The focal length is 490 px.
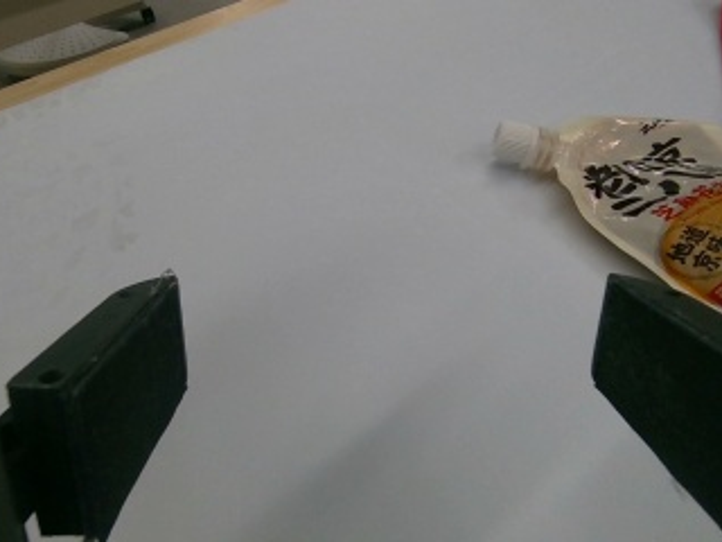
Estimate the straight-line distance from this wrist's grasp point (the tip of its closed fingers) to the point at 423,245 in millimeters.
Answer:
101

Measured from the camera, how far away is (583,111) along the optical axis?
26.6cm

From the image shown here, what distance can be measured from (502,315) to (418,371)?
1.55 inches

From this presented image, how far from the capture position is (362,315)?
0.620 ft

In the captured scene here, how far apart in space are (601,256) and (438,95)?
139 mm

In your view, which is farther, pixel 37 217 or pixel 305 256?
pixel 37 217

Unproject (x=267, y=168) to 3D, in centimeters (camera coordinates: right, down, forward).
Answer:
(-4.9, -5.3, 25.3)

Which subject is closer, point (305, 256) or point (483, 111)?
point (305, 256)

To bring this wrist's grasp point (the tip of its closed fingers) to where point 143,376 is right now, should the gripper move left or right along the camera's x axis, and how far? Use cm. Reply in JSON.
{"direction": "left", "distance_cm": 3.9}

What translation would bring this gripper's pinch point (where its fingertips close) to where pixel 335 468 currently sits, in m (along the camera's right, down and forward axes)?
(-0.012, 0.054, 0.038)

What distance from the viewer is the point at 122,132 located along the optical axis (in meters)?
0.287

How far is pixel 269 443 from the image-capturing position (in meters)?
0.158

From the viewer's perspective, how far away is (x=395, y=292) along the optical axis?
19.5 cm

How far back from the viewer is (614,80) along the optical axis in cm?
28.4

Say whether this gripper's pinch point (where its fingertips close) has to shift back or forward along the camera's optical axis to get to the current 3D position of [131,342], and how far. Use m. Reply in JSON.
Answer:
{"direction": "back", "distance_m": 0.040}

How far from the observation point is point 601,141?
0.235 meters

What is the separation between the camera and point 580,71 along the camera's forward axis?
29.3 centimetres

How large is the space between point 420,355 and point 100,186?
19.3 centimetres

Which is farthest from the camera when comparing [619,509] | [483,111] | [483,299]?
[483,111]

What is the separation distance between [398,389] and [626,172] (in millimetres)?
146

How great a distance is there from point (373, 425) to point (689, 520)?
90mm

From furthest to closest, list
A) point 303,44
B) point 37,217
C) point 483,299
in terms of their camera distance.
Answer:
point 303,44, point 37,217, point 483,299

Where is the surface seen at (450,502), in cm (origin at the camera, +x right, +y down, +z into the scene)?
(2.6, 6.7, 14.3)

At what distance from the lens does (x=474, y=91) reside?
0.286 m

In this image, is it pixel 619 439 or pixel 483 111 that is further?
pixel 483 111

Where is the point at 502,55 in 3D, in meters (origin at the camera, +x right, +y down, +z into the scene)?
(0.089, -0.136, 0.312)

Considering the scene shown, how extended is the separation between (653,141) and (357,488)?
206 mm
